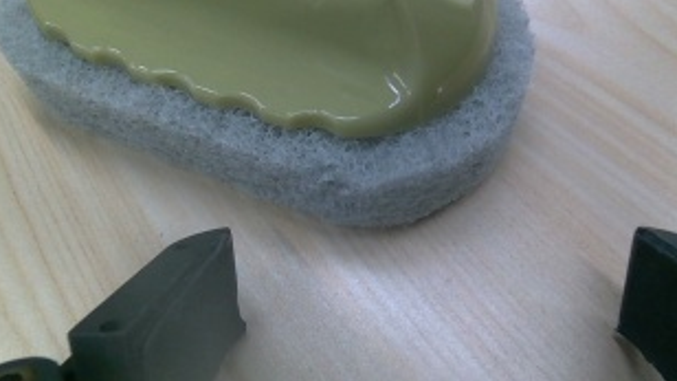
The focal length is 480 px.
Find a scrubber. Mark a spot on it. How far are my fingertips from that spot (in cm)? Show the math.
Where the fingertips would meet: at (423, 252), depth ≈ 11.2 cm
Scrubber: at (357, 157), depth ≈ 9.6 cm
Forward = object depth - fingertip depth = 9.6 - 11.2 = -1.6 cm
Right of the fingertips ≈ -1.5 cm
Down from the fingertips ≈ -2.0 cm
Distance = √(forward² + right² + down²) = √((-1.6)² + (-1.5)² + (-2.0)²) = 3.0 cm
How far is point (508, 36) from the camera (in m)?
0.110
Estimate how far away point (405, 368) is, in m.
0.098
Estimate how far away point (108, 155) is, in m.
0.124
